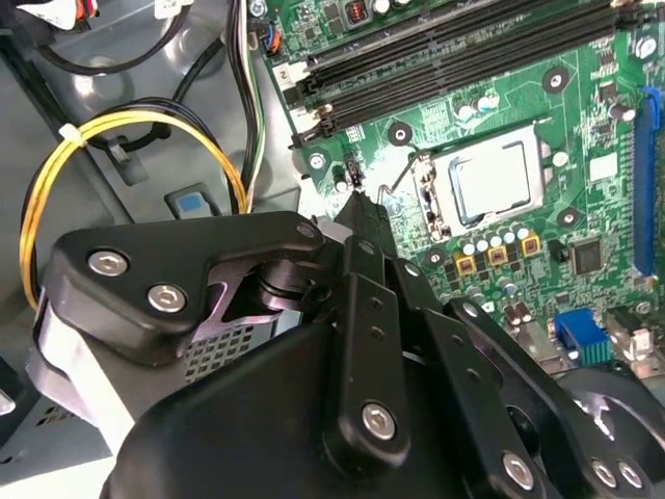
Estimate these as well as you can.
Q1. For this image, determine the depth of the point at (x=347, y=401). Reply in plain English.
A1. Estimated at 6.5 centimetres.

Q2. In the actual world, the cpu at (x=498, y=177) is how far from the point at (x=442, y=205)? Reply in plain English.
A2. Close to 3.1 centimetres.

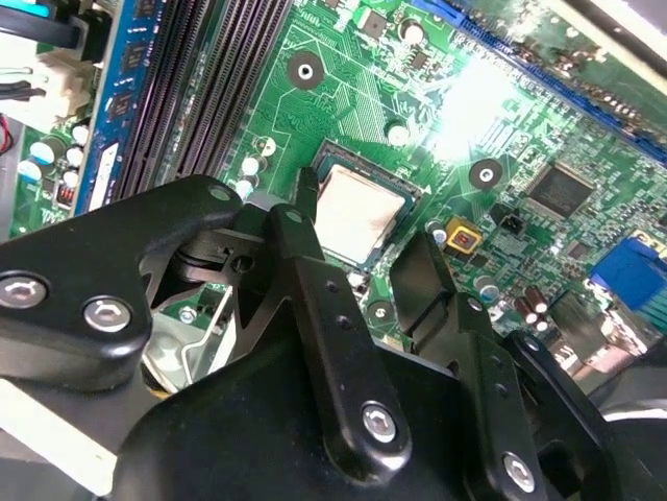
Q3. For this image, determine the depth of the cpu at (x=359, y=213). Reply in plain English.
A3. Estimated at 15.7 centimetres.

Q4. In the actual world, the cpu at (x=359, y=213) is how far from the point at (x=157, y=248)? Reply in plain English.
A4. Close to 8.7 centimetres.

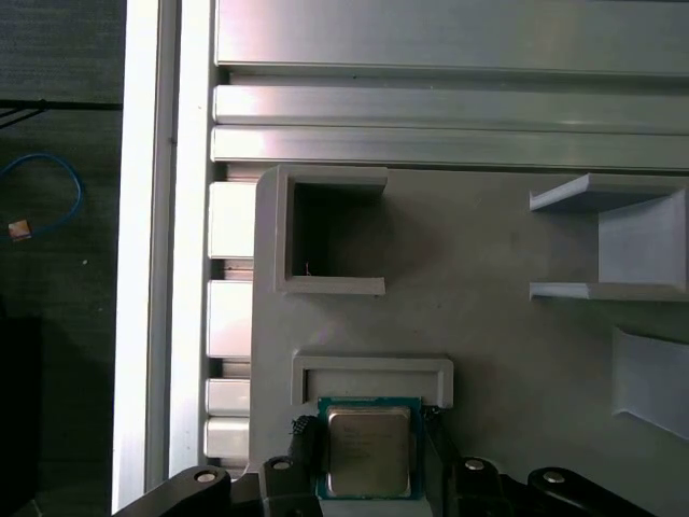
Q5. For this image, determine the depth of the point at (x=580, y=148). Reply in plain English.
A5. Estimated at 17.4 centimetres.

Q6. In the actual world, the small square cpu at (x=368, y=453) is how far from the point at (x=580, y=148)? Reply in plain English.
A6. Close to 14.7 centimetres.

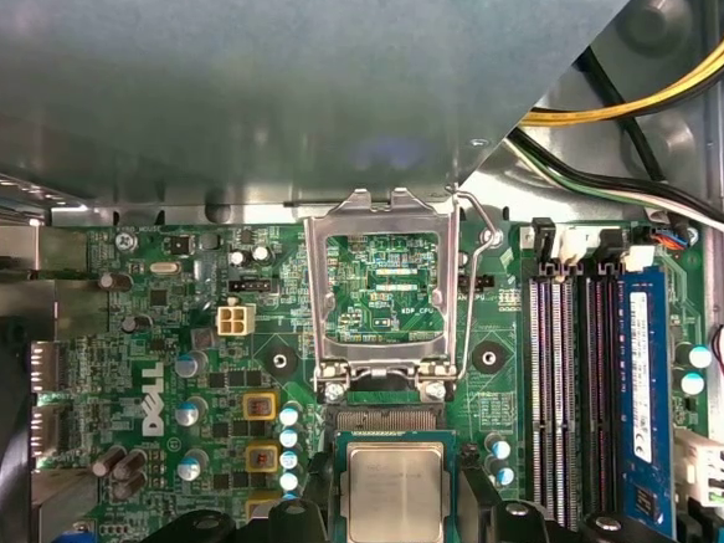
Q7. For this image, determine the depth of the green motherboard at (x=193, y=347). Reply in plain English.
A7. Estimated at 17.7 centimetres.

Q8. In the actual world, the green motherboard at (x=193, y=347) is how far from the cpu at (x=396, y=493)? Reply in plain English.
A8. Close to 8.7 centimetres.

